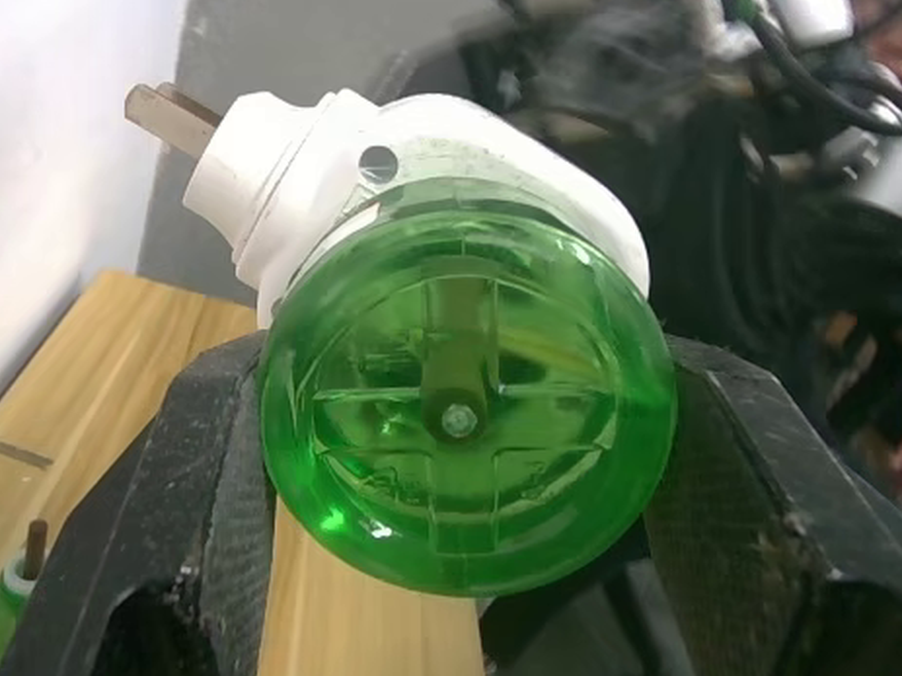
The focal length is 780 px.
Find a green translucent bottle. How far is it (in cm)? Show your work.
Location: (470, 380)
Edges: (320, 257), (608, 544)
Size in pixels = √((608 - 320)² + (544 - 257)²) = 407 px
Physical size ≈ 4.3 cm
Depth = focal length · physical size / size in pixels = 780 · 4.3 / 407 = 8.2 cm
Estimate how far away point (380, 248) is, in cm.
8.0
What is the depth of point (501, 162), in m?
0.109
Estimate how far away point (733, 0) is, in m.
0.226
